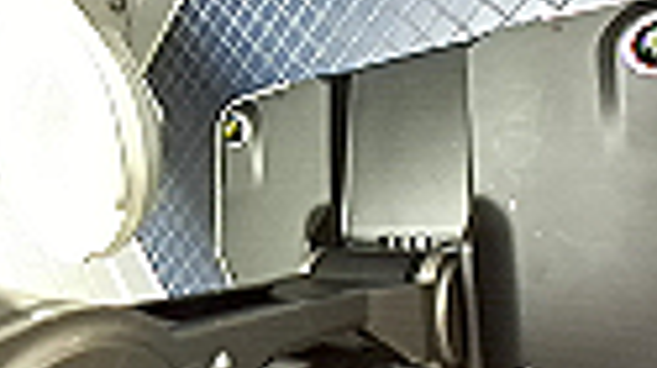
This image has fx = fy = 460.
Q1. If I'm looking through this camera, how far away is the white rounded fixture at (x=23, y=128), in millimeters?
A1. About 859 millimeters.

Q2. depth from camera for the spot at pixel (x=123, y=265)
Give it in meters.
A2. About 1.315 meters.

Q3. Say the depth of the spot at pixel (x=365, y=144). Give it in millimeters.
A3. About 645 millimeters.

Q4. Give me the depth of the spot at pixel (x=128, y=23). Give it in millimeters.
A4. About 1189 millimeters.

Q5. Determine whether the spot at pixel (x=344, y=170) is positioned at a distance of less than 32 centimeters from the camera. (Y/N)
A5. N.

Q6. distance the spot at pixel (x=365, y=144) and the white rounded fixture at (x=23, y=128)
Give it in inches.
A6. About 27.1 inches.

